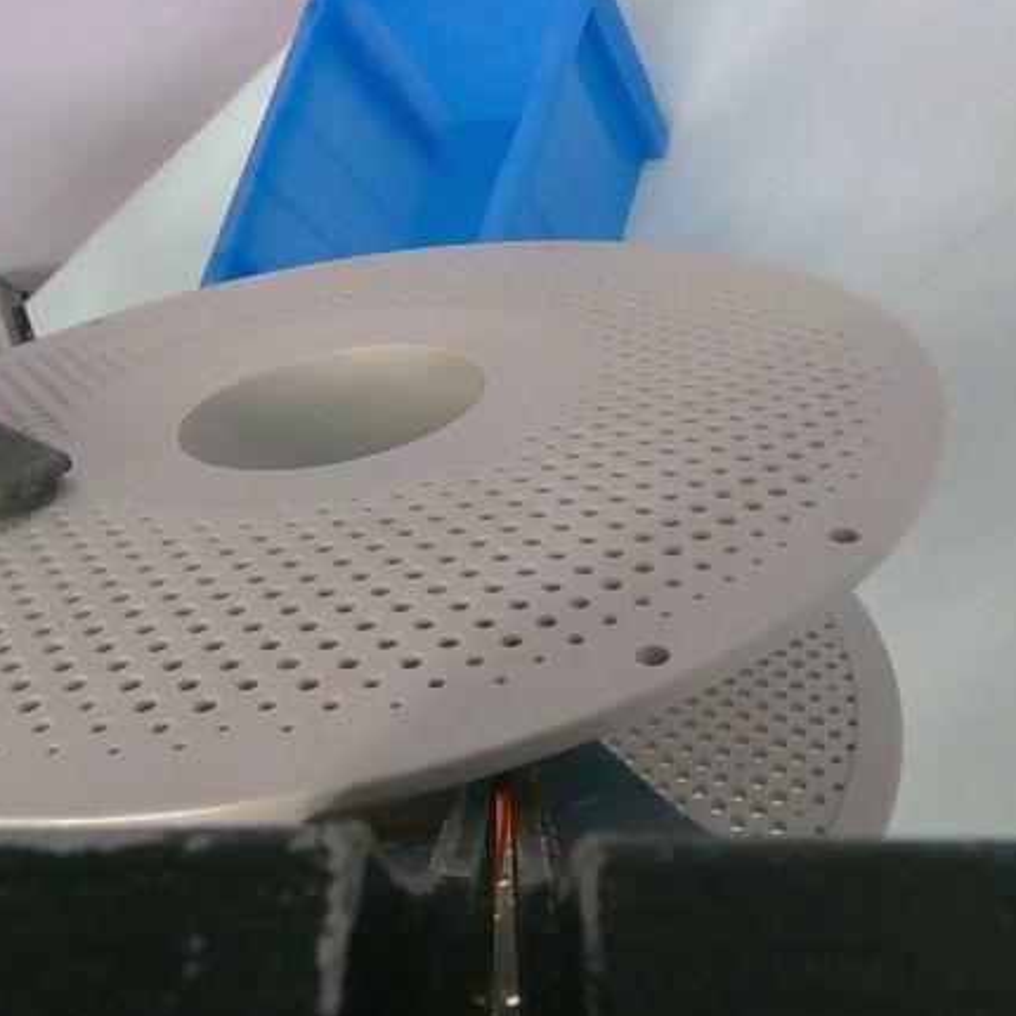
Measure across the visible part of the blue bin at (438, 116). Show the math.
Real size ≈ 18.1 cm
Edges: (259, 137), (651, 92)
Apparent size = √((651 - 259)² + (137 - 92)²) = 395 px
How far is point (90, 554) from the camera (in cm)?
12.5
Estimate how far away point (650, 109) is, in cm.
43.4
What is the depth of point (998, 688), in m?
0.331
